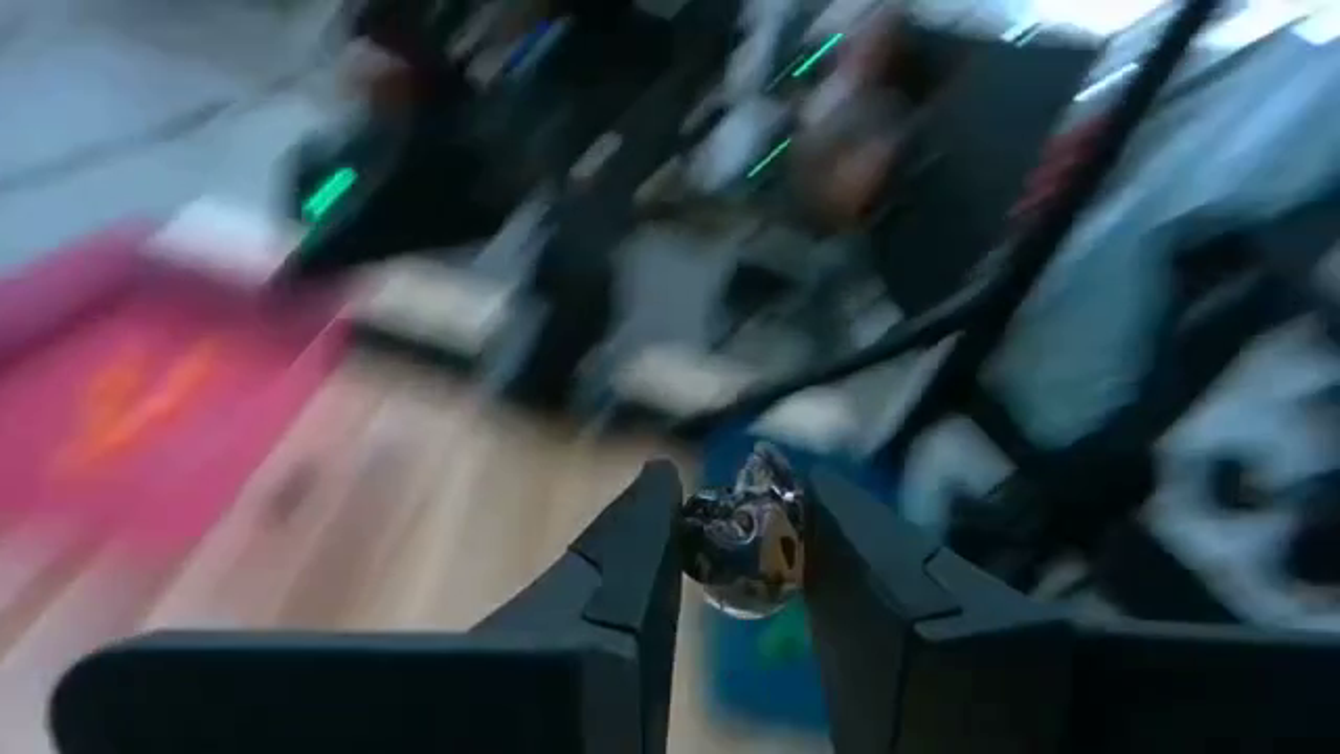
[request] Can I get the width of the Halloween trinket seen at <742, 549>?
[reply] Around 0.018 metres, I'd say.
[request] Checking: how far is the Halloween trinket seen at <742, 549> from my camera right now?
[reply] 0.093 metres from the camera.
